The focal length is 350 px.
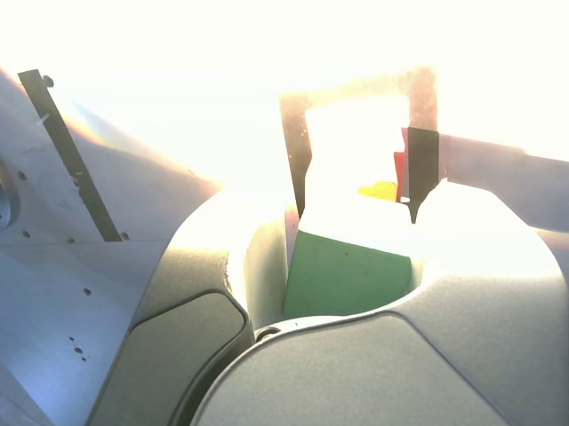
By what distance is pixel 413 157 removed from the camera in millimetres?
222

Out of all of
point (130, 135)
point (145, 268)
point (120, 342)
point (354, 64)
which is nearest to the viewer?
point (354, 64)

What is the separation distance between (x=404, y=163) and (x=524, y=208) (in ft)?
0.27

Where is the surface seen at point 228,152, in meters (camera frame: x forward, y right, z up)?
(0.249, -0.039, 0.044)

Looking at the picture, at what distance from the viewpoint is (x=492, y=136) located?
205mm

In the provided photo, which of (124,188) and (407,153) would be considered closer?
(407,153)

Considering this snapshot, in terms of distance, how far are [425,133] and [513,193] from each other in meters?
0.07

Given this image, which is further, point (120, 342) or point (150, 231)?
point (120, 342)

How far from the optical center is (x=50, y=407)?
1.734 ft

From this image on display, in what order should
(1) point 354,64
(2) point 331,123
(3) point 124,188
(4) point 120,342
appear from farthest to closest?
1. (4) point 120,342
2. (3) point 124,188
3. (2) point 331,123
4. (1) point 354,64

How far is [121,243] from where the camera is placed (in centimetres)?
31.9

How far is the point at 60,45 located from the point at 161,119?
8.4 centimetres

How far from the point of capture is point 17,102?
0.881 feet

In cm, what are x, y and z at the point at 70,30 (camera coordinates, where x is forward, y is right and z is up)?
(23.1, -14.2, 12.3)

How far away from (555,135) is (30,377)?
2.166 feet

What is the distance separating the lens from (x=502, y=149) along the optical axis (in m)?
0.21

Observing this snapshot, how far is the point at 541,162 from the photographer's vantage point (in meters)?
0.21

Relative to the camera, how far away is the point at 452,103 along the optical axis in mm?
201

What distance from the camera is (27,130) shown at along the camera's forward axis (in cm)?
28.0

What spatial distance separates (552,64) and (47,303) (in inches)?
19.54

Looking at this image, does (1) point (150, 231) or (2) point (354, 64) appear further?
(1) point (150, 231)

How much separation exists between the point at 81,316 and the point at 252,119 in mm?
317

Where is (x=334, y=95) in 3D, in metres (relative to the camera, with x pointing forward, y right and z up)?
(0.214, 0.032, 0.073)
